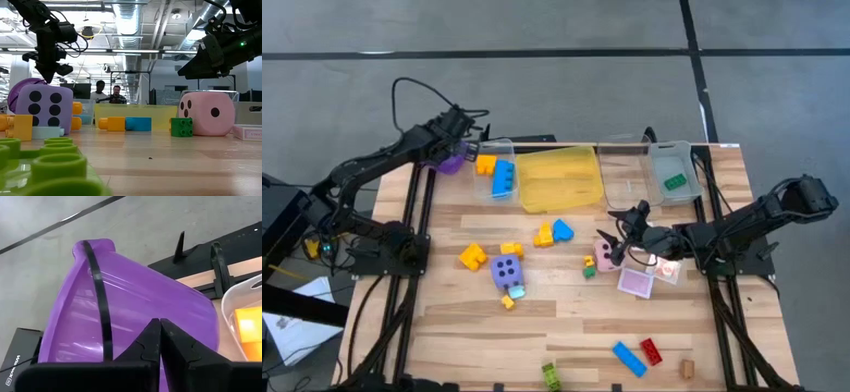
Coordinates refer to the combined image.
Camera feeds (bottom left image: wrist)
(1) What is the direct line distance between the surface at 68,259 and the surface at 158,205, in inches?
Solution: 36.9 inches.
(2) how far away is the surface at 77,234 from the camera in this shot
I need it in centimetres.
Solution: 173.9 centimetres.
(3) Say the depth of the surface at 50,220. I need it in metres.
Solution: 2.018 metres.
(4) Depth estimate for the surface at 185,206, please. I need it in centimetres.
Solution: 127.9 centimetres.
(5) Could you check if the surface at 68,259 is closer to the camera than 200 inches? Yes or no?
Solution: Yes.
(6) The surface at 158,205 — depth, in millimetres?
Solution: 1399 millimetres.
